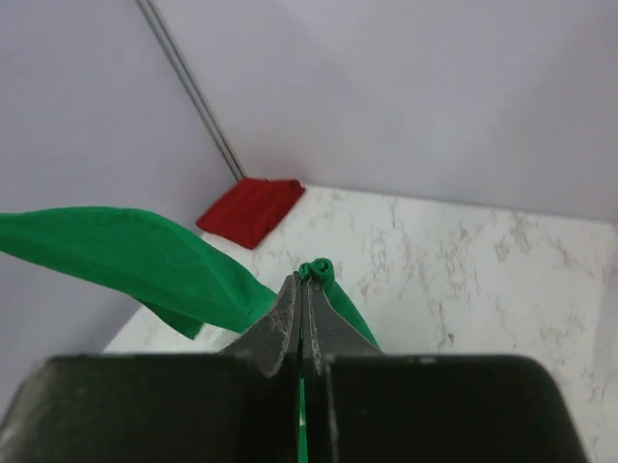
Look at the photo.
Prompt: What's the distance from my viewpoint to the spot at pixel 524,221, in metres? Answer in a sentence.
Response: The range from the camera to the spot at pixel 524,221 is 0.745 m.

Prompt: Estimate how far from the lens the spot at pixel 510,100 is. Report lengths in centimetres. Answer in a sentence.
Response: The spot at pixel 510,100 sits 61.7 cm from the camera.

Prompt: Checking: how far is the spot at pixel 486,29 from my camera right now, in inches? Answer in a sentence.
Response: The spot at pixel 486,29 sits 22.0 in from the camera.

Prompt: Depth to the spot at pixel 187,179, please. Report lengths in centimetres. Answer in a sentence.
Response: The camera is separated from the spot at pixel 187,179 by 104.4 cm.

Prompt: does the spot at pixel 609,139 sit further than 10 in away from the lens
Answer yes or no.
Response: yes

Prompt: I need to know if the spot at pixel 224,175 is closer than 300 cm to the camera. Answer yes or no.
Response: yes

